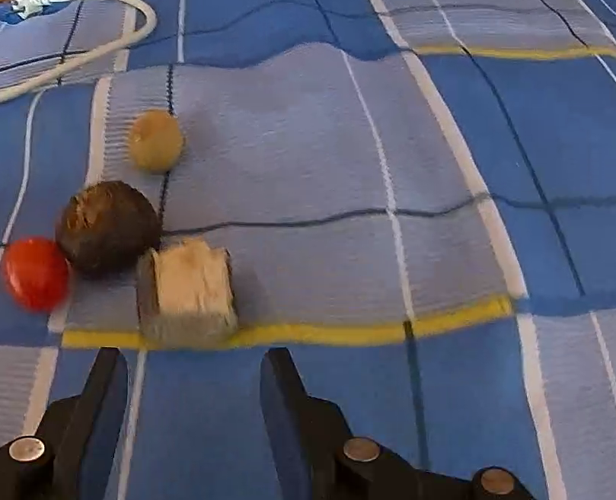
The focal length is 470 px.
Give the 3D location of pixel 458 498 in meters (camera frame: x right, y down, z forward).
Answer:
(0.031, 0.046, 0.077)

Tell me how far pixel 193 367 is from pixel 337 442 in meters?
0.078

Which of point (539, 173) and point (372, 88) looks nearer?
point (539, 173)

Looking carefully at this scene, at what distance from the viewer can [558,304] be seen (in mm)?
158

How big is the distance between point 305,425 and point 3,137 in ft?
0.725

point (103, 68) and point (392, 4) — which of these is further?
point (392, 4)

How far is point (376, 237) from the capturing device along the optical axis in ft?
0.572

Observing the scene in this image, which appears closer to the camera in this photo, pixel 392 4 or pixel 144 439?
pixel 144 439

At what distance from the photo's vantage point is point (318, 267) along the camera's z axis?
0.169 metres

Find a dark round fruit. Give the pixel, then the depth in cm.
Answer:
(108, 228), 16.0 cm

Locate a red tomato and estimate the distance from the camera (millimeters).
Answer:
(36, 273), 151 millimeters

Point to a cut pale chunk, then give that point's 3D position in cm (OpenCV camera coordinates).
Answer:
(190, 292), at (-3.5, 1.3, 13.6)

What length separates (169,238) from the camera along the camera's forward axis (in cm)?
18.1

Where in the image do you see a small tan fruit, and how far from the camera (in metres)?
[156, 141], 0.190 metres

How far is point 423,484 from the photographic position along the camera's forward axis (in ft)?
0.262

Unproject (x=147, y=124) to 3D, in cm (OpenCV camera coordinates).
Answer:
(-6.8, -5.5, 19.0)

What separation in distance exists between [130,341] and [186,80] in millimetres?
138

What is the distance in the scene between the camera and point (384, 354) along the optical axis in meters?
0.150

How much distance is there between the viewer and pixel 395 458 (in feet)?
0.266

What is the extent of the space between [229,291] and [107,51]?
181mm

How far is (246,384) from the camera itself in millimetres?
146
